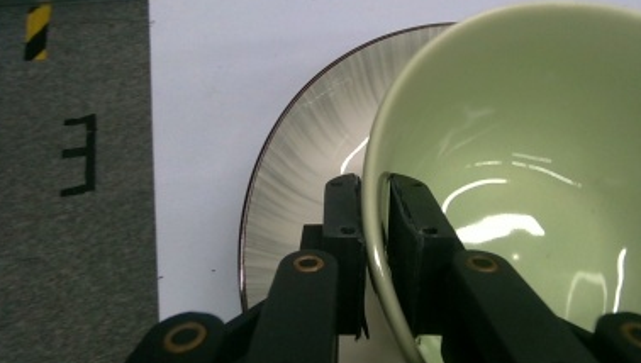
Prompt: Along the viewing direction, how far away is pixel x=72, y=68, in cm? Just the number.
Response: 89.2

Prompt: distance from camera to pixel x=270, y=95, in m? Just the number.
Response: 0.170

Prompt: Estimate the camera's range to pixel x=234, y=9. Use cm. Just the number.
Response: 19.0

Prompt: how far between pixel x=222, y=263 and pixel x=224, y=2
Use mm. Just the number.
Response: 134

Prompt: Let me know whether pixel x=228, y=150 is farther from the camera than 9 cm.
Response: yes

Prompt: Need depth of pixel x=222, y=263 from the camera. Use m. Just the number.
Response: 0.140

